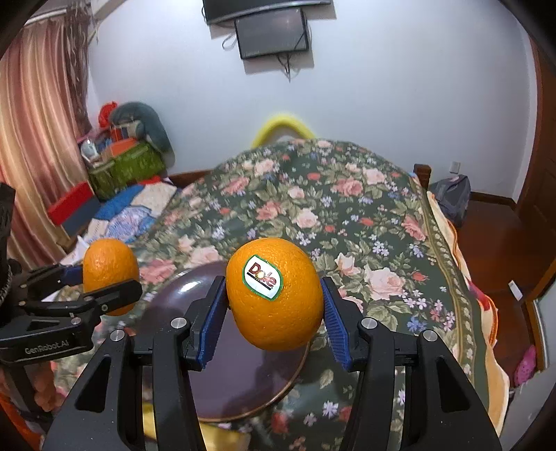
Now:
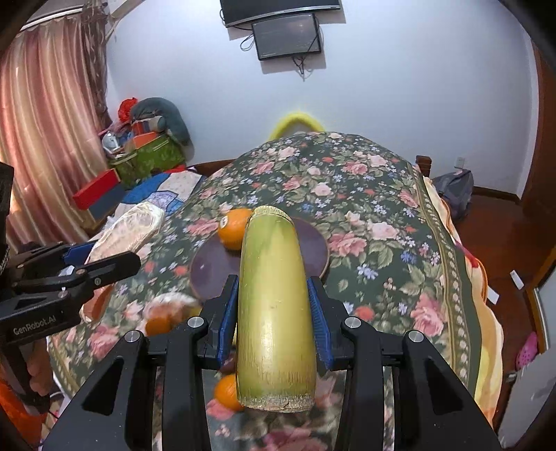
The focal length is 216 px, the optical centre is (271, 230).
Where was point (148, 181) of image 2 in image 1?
[122, 194]
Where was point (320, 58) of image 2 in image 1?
[308, 57]
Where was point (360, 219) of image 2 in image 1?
[355, 265]
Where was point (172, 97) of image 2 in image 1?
[152, 101]
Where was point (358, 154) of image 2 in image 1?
[351, 168]
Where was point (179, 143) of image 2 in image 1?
[158, 149]
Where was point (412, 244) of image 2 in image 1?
[422, 304]
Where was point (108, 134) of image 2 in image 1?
[87, 141]
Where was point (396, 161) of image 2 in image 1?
[397, 175]
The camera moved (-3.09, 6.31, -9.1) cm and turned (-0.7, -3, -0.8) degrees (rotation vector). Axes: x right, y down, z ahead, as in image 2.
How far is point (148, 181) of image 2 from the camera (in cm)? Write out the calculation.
In image 1: (122, 194)
Lens distortion: too large to triangulate
Depth ~ 99.3 cm
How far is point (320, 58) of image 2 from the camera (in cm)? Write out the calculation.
In image 1: (308, 57)
Lens distortion: too large to triangulate
Depth ~ 98.7 cm
